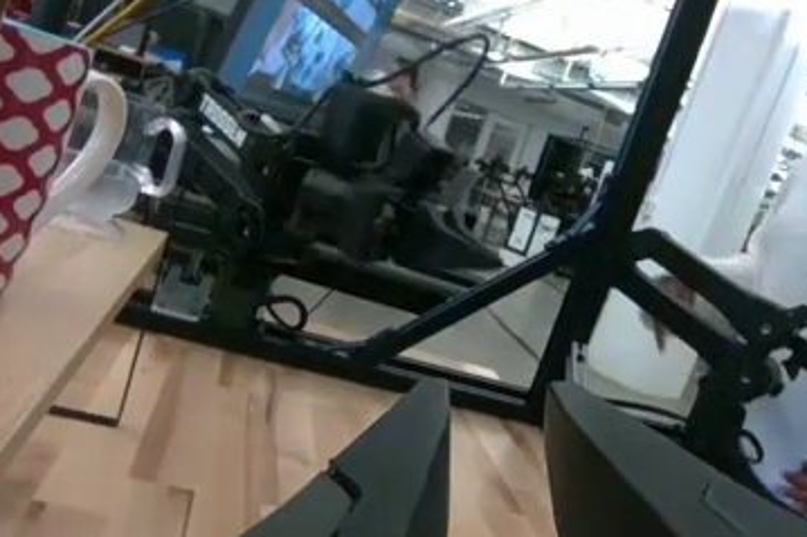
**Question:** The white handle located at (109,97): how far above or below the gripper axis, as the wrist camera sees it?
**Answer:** Up 22 millimeters

